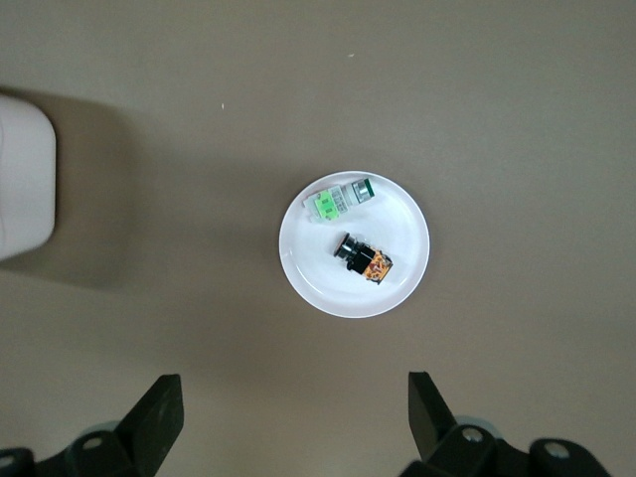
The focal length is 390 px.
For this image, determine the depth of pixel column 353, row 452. The depth is 55 centimeters.
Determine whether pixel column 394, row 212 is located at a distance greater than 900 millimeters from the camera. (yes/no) no
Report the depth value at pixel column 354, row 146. Close to 47 centimeters.
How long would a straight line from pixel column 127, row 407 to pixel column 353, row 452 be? ~34 centimeters
